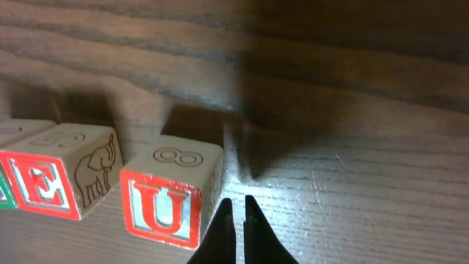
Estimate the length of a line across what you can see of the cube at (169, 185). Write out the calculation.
True size: about 4.1 cm
Opposite edges: (156, 240), (181, 137)
Size in pixels = sqrt((181 - 156)^2 + (240 - 137)^2) = 106 px
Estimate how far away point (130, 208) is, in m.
0.086
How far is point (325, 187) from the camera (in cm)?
10.0
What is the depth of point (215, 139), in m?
0.103
